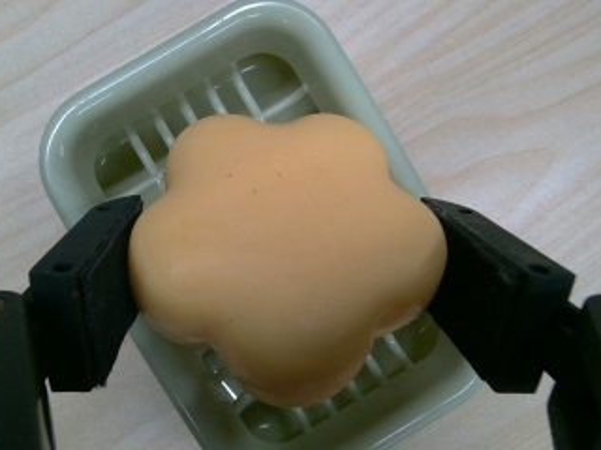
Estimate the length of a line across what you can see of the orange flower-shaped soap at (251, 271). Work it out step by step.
Physical size: about 5.3 cm
Opposite edges: (181, 342), (379, 145)
Apparent size = sqrt((379 - 181)^2 + (342 - 145)^2) = 279 px
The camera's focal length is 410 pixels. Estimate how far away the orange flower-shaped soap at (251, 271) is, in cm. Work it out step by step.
Distance = focal length * physical size / apparent size = 410 * 5.3 / 279 = 7.8 cm
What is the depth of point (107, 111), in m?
0.106
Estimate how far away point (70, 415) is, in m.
0.136
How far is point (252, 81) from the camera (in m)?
0.124
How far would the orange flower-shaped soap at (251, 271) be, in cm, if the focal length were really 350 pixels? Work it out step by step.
Distance = focal length * physical size / apparent size = 350 * 5.3 / 279 = 6.6 cm
